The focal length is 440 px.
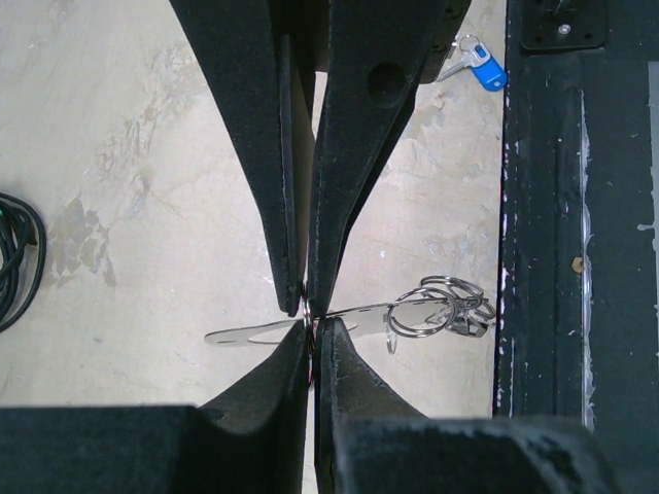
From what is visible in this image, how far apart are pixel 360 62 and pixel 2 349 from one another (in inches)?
20.96

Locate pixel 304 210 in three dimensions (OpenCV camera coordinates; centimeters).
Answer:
(-0.6, -1.0, 11.7)

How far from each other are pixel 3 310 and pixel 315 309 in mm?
464

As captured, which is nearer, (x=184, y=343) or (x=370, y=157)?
(x=370, y=157)

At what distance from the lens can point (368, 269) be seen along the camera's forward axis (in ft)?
1.265

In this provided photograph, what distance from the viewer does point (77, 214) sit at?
48.0 centimetres

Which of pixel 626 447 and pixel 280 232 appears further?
pixel 626 447

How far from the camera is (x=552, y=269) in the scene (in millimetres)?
344

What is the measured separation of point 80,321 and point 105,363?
0.054m

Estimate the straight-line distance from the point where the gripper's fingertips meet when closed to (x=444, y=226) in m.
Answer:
0.254

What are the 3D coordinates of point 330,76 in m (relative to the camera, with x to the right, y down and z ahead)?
(0.000, -0.033, 0.085)

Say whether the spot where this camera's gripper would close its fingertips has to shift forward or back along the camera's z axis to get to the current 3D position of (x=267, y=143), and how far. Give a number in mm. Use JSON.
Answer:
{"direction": "back", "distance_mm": 49}

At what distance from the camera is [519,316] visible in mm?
344

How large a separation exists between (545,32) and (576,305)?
0.243 metres

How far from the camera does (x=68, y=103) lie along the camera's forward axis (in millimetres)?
521

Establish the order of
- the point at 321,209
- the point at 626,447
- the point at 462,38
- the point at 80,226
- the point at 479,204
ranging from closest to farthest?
1. the point at 321,209
2. the point at 626,447
3. the point at 479,204
4. the point at 462,38
5. the point at 80,226

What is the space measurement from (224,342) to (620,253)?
0.337 meters

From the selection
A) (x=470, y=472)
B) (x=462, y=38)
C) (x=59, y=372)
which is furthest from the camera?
(x=59, y=372)

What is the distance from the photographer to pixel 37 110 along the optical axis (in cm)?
53.1

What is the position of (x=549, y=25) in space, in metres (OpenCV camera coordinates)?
(0.197, -0.199, 0.388)

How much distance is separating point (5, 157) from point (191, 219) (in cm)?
26.7

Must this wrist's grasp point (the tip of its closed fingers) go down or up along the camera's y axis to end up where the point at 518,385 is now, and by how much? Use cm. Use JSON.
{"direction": "down", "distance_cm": 8.1}

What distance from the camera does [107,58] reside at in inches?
20.56

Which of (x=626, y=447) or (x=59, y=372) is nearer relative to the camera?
(x=626, y=447)

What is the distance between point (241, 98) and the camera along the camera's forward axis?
3.62 inches

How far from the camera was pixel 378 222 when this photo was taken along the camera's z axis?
39.3 cm

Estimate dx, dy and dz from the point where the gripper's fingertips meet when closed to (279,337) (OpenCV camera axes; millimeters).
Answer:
(-41, 54, 244)
